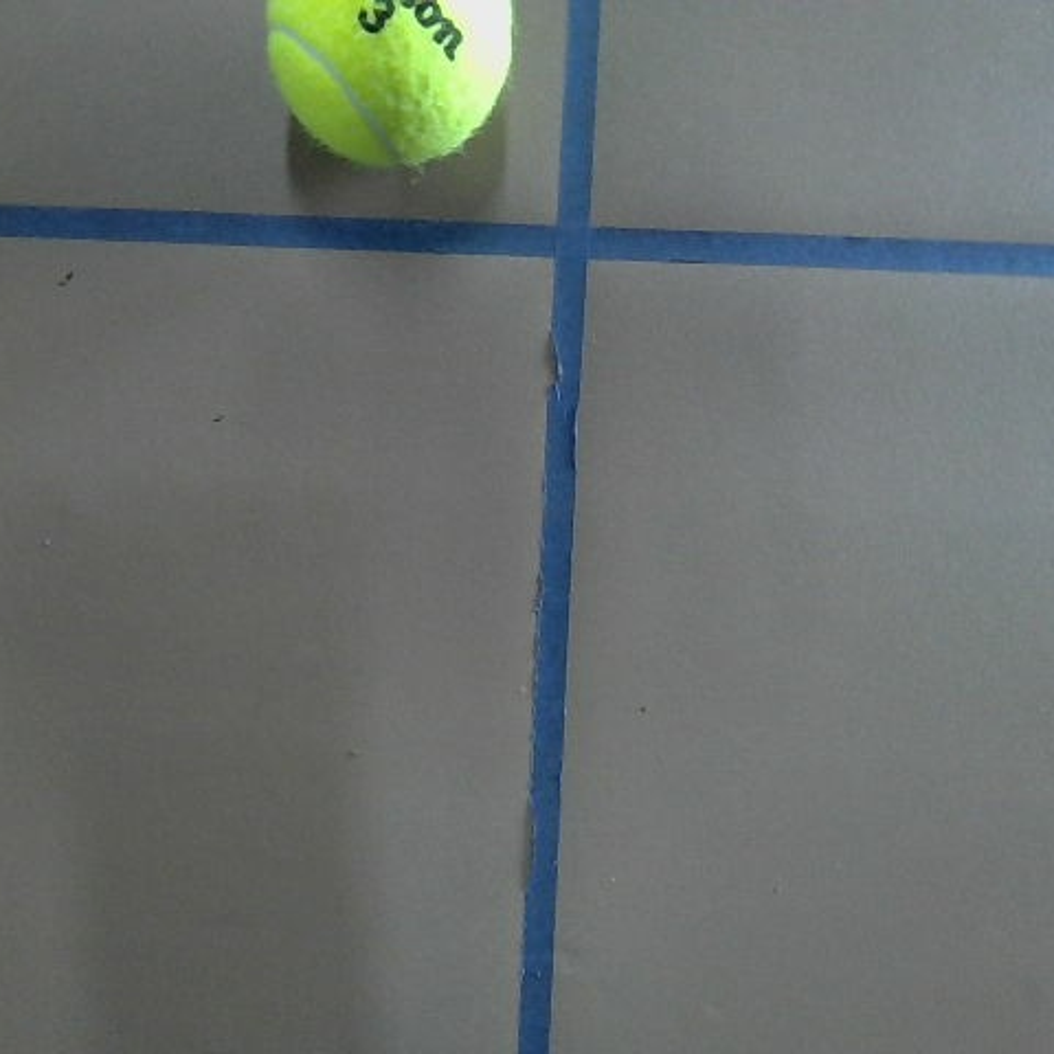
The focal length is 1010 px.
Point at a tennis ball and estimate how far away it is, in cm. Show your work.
Position in the image: (391, 82)
Opposite edges: (277, 83), (501, 83)
Size in pixels = 501 - 277 = 224 px
True size ≈ 6.1 cm
Distance = focal length · true size / size in pixels = 1010 · 6.1 / 224 = 27.5 cm
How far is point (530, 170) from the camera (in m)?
0.320
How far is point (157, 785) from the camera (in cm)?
33.0
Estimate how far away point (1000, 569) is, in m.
0.323
